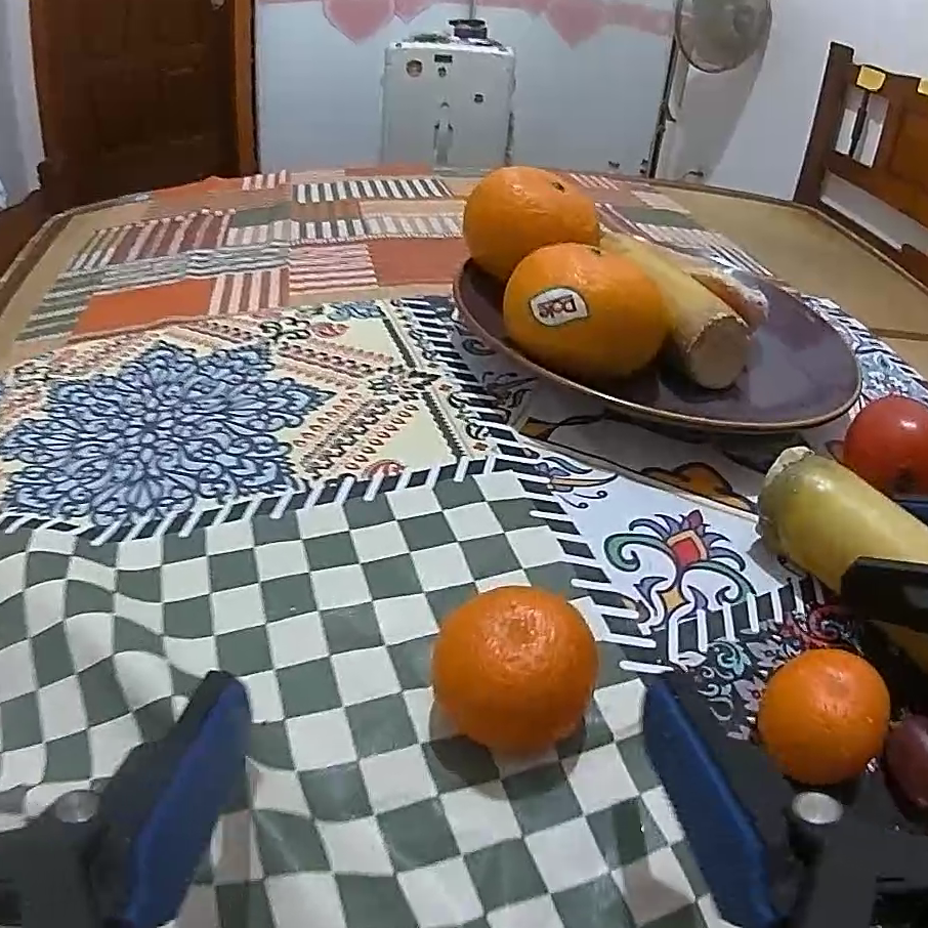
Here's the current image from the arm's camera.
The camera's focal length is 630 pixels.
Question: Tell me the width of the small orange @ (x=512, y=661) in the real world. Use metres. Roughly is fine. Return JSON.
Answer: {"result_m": 0.04}

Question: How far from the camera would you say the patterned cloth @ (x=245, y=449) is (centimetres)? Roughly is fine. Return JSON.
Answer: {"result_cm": 22}

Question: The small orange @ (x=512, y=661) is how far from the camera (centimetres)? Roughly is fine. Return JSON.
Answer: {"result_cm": 13}

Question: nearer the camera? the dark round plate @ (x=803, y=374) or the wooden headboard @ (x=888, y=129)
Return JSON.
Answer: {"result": "dark round plate"}

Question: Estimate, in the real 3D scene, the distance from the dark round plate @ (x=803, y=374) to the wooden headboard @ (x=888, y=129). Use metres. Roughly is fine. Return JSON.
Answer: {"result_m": 1.52}

